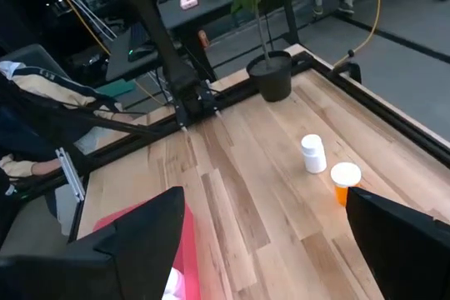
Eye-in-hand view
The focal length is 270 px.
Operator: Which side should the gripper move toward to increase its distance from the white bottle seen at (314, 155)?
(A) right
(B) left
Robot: (B)
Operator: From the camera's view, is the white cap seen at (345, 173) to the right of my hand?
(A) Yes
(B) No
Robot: (A)
